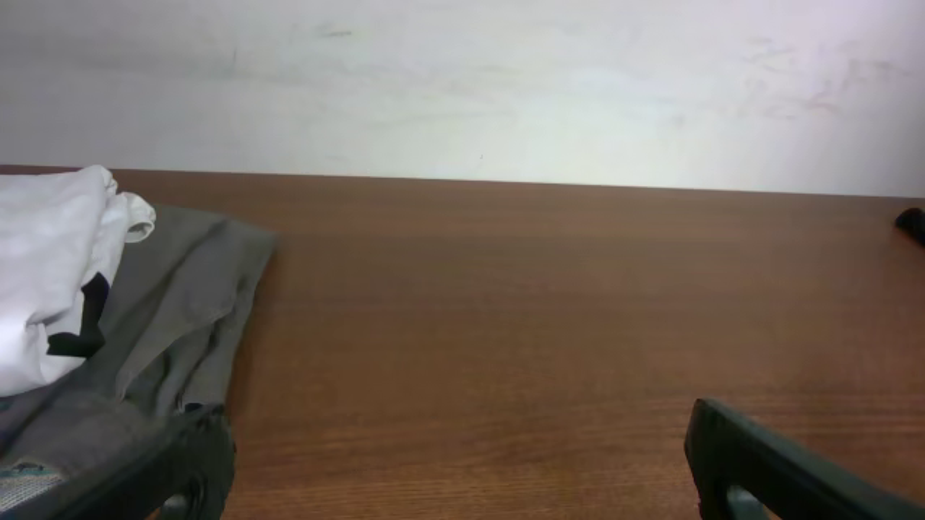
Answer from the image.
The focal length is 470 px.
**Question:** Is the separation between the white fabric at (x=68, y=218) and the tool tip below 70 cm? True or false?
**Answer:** true

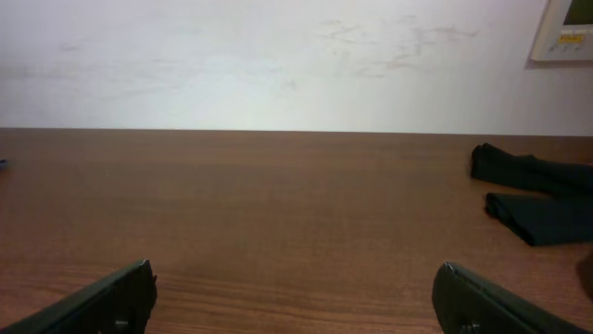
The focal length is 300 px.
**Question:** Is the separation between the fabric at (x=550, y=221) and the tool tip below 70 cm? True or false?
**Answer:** true

